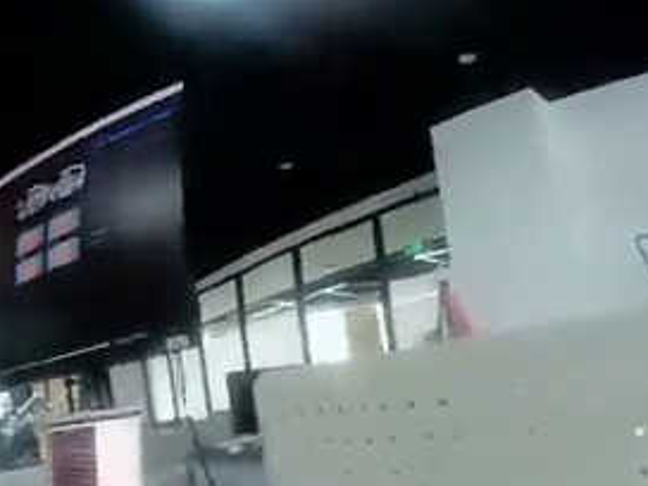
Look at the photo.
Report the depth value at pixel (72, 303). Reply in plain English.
Maybe 2.1 feet.
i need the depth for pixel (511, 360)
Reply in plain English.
The camera is 0.9 feet from pixel (511, 360).
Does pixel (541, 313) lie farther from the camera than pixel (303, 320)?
no
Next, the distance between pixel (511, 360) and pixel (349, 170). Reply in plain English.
Roughly 12.8 feet.
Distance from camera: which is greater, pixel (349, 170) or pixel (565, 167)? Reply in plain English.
It's pixel (349, 170).
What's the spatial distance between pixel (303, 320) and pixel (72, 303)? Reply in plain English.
About 15.0 feet apart.
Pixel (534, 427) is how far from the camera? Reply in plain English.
It's about 0.9 feet away.
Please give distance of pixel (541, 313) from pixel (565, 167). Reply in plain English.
That's roughly 2.9 feet.
